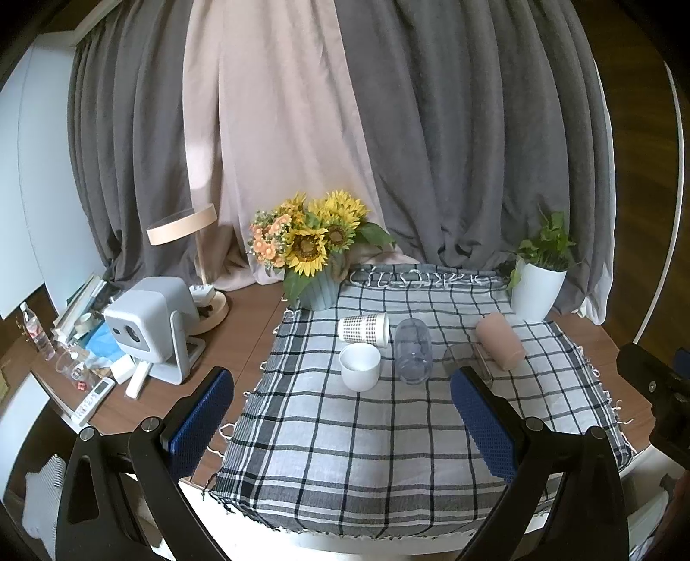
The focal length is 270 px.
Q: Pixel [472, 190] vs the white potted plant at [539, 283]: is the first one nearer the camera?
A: No
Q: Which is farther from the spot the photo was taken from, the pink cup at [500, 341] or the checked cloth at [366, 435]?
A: Between the checked cloth at [366, 435] and the pink cup at [500, 341], the one that lies farther from the camera is the pink cup.
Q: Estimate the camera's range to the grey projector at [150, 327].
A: The distance from the camera to the grey projector at [150, 327] is 37.0 centimeters.
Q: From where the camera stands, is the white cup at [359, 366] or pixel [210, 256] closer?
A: Checking the white cup at [359, 366] against pixel [210, 256], the one with less depth is the white cup at [359, 366].
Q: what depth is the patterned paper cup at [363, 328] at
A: The camera's distance to the patterned paper cup at [363, 328] comes out to 50.3 centimeters.
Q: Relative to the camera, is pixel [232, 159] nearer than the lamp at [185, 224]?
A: No
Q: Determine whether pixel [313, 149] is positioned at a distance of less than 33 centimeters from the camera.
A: No
